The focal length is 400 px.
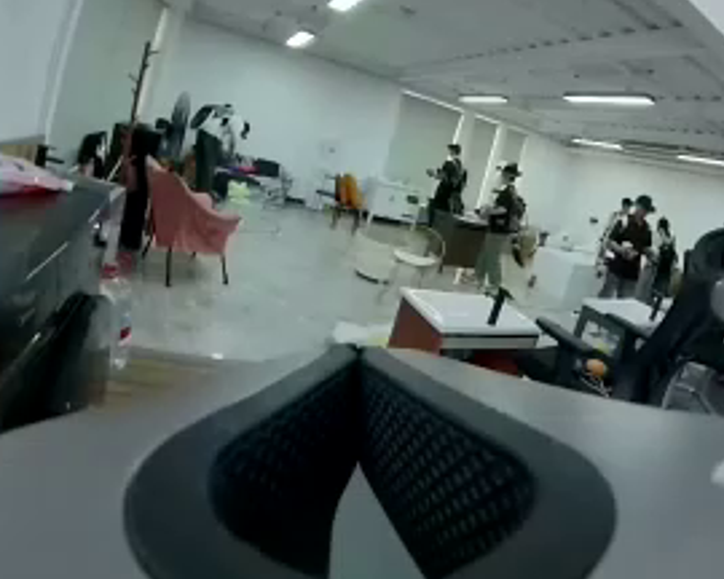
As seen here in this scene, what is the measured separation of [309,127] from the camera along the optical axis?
4839 millimetres

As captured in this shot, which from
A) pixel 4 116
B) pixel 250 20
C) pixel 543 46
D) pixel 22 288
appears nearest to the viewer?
pixel 22 288

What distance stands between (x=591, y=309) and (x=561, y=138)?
3478 millimetres

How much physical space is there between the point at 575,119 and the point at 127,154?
4.93 meters

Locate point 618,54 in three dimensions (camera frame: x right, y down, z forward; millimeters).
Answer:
(2218, -1818, 2697)

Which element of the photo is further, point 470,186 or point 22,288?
point 470,186

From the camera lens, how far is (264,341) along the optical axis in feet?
8.55

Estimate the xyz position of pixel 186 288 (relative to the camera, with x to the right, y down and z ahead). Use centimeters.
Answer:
(-127.0, 3.6, 288.3)

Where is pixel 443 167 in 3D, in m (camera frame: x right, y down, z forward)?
(0.975, -1.392, 4.563)

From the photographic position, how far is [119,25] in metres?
2.69

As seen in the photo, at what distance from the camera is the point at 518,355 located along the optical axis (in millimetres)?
1734

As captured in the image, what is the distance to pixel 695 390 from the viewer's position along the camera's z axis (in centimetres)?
219.4

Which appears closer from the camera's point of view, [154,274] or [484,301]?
[484,301]

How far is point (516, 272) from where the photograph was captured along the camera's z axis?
5.37 metres

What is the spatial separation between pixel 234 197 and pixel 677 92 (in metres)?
5.39

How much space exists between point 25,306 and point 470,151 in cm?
492.3

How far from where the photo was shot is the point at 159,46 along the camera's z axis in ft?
13.33

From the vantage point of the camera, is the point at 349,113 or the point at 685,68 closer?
the point at 685,68

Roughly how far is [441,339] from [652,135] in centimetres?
468.7

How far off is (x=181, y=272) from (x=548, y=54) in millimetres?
3883

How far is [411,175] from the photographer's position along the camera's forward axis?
491.6 centimetres

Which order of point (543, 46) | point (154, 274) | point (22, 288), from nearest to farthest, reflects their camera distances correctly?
point (22, 288)
point (154, 274)
point (543, 46)

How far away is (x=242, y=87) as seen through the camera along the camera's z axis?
178.17 inches
